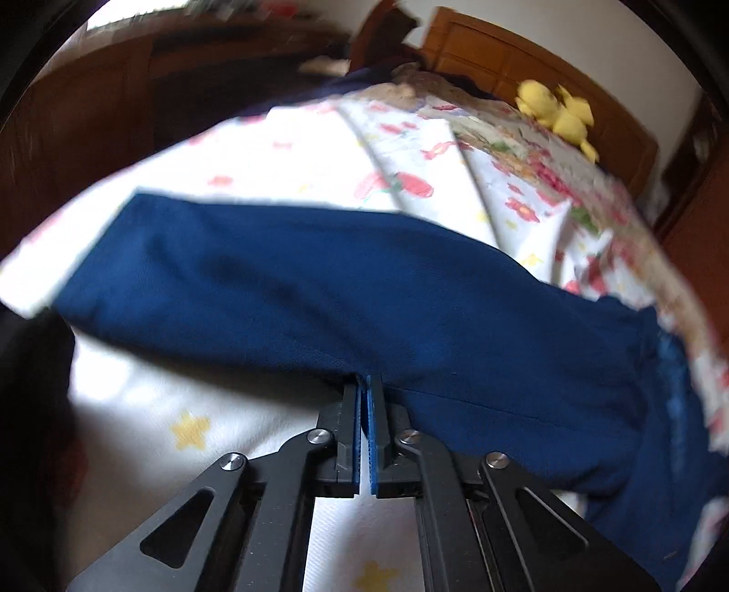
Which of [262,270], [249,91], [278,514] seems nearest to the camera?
[278,514]

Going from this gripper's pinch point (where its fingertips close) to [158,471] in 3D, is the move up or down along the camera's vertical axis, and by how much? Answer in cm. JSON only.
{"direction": "down", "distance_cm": 3.3}

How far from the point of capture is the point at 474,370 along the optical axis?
0.127 metres

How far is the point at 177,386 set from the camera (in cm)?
10.4

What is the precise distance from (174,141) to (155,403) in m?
0.758

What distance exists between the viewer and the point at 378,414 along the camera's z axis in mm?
92

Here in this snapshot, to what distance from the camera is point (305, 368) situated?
109 mm

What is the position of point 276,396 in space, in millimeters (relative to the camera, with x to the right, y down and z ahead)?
(-37, 37, 113)

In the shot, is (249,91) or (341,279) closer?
(341,279)

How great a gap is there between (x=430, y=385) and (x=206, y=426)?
0.332ft

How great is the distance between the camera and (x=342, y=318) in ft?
0.424

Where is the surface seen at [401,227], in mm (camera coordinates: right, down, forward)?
(25, -51, 166)

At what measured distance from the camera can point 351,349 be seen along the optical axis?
0.397 feet

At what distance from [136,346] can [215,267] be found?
0.060 metres

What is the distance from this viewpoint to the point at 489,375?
0.419ft

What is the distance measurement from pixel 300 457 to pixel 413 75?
3.642 ft

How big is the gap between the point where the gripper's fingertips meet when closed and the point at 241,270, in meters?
0.082

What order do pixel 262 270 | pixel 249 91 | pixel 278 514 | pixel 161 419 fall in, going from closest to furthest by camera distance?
pixel 278 514 < pixel 161 419 < pixel 262 270 < pixel 249 91

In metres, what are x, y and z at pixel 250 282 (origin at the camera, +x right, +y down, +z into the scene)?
(-0.054, -0.014, 0.129)

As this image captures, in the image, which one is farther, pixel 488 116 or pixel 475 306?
pixel 488 116

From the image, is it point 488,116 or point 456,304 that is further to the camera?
point 488,116

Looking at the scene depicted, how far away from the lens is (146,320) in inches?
4.24

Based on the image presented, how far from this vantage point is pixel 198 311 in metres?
0.115

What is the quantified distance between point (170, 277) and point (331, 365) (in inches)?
3.91

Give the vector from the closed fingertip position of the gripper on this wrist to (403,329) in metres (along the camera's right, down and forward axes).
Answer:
(0.020, -0.026, 0.002)

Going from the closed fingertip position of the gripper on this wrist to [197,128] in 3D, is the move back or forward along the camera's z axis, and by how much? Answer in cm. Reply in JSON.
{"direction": "forward", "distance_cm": 40.0}

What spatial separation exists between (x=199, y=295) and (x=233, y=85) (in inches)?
36.19
